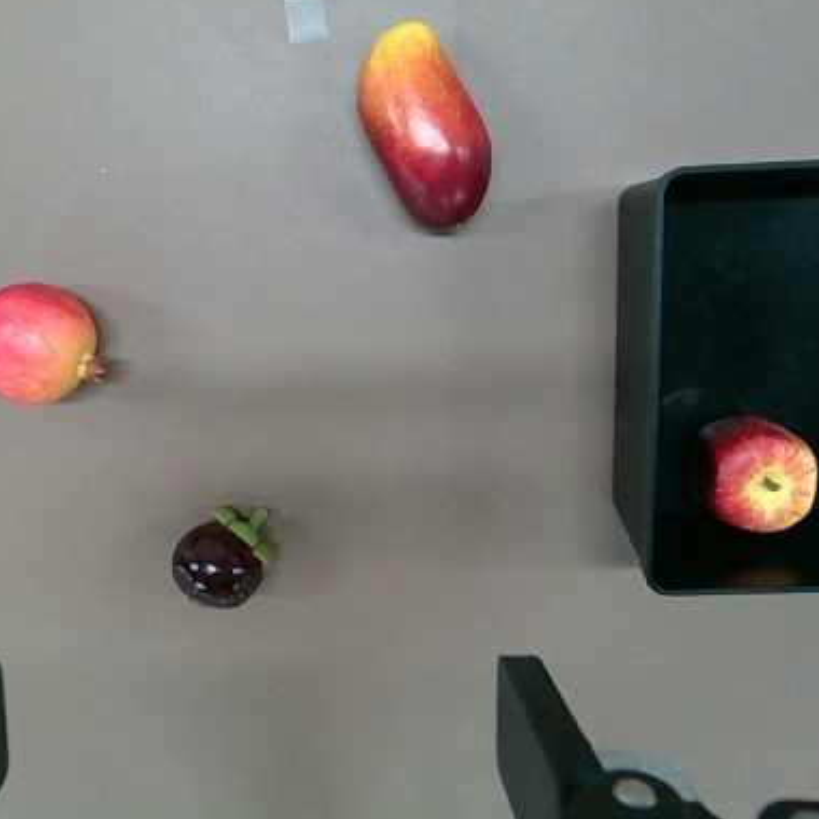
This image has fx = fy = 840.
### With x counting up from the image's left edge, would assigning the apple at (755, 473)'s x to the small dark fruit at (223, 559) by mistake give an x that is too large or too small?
too large

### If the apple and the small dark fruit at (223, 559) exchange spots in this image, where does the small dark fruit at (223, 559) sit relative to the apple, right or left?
right

